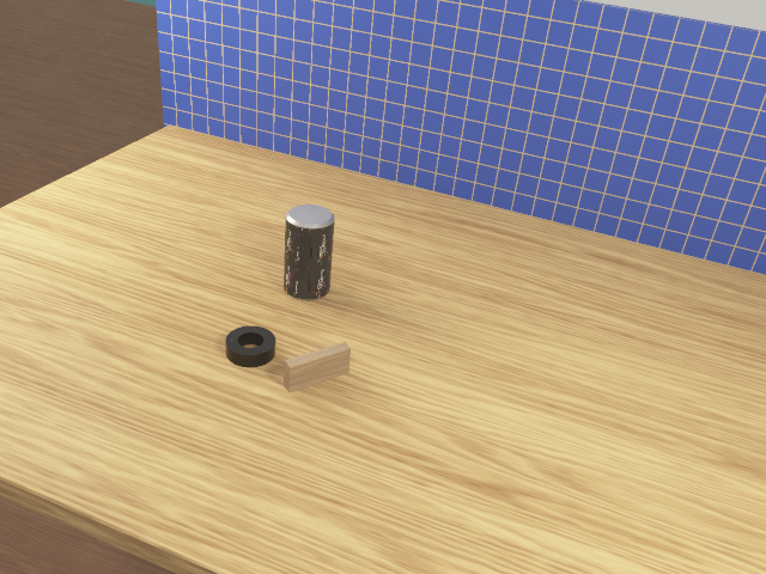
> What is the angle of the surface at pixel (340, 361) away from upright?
0°
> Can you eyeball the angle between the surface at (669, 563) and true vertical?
90°
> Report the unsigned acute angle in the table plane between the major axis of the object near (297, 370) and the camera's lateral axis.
33°
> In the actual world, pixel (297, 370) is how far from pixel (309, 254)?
19 cm
